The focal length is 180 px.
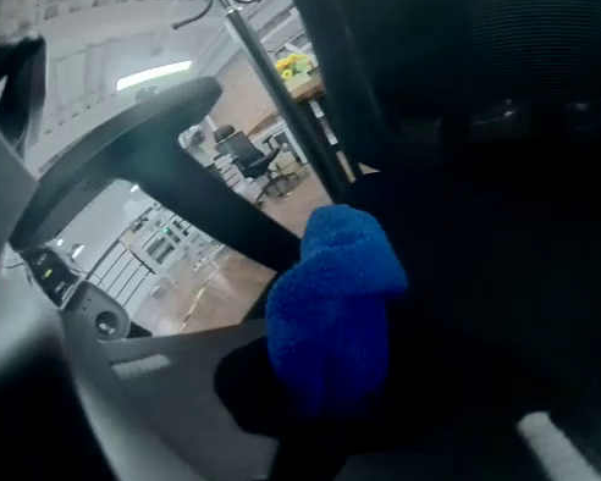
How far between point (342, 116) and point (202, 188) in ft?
0.645

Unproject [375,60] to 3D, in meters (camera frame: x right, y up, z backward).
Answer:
(0.071, 0.190, -0.130)

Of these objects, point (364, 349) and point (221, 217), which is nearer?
point (364, 349)

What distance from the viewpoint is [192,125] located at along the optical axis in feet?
0.550

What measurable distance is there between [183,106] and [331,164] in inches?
14.86

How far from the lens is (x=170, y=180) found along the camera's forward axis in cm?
16.0

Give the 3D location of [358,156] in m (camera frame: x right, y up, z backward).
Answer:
(0.088, 0.131, -0.260)

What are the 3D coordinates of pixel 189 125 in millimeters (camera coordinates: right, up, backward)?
(-120, 114, -162)

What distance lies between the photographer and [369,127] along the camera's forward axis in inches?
7.99

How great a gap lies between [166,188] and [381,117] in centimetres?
25.0

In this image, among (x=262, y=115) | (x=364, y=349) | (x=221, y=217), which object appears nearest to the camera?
(x=364, y=349)

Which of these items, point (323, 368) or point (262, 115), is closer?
point (323, 368)

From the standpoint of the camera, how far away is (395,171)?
0.239 meters

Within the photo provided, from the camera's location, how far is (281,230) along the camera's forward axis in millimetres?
237

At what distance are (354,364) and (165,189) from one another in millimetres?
202

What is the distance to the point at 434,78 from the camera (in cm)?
11.0

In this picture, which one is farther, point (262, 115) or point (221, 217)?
point (262, 115)

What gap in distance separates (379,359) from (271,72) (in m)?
0.500

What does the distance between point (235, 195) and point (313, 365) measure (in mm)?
181

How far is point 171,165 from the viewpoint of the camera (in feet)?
0.514

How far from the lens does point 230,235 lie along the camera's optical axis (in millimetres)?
202

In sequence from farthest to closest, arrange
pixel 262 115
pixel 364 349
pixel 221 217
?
pixel 262 115 > pixel 221 217 > pixel 364 349

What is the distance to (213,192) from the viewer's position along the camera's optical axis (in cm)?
18.3
